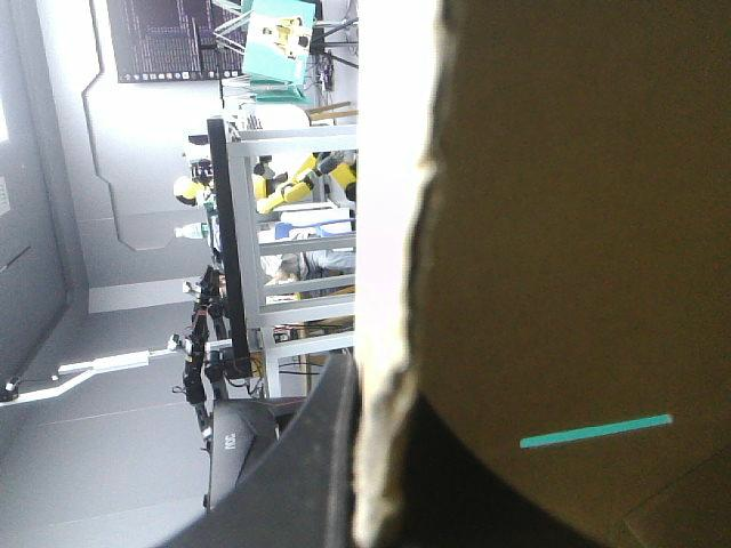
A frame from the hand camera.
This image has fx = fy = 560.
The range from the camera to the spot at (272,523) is 6.2 centimeters.
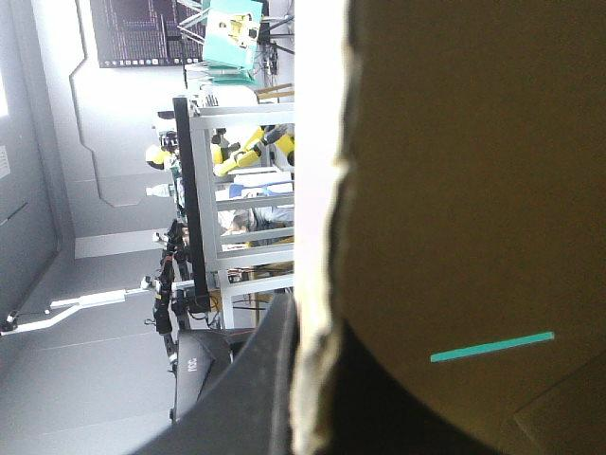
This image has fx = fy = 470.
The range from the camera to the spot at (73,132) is 503.2 centimeters.
